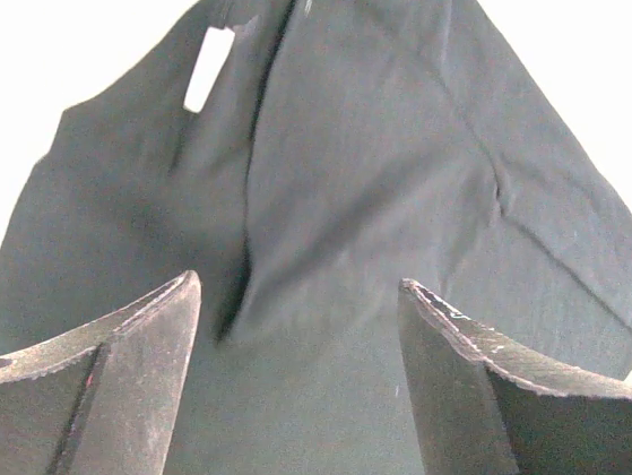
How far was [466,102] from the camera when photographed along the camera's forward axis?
0.32 meters

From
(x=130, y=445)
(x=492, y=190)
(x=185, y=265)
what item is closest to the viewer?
(x=130, y=445)

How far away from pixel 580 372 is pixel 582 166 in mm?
413

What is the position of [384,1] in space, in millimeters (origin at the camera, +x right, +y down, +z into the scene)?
(43, -145, 270)

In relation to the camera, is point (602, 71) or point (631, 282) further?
point (631, 282)

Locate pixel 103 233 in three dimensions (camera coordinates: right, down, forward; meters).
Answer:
(-0.105, -0.002, 0.218)

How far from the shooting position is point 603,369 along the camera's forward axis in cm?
54.1

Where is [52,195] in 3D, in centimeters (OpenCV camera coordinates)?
(-12.2, -2.0, 20.4)

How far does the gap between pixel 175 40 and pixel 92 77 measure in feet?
0.14

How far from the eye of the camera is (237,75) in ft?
0.76

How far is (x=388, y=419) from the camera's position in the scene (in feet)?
1.17

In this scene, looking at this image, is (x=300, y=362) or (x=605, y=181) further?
(x=605, y=181)

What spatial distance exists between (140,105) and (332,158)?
0.11 meters

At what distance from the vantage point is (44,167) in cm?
19.9

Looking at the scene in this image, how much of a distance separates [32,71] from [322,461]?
12.04 inches

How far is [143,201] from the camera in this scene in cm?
22.5

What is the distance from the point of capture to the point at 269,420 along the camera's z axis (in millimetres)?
296

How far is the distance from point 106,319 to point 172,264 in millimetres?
140

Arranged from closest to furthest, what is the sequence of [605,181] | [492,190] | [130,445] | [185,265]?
[130,445] < [185,265] < [492,190] < [605,181]

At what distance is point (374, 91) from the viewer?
277 mm

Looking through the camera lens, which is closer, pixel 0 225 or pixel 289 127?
pixel 0 225

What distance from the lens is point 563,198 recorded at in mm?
410

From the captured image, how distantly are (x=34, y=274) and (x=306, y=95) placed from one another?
0.17 meters
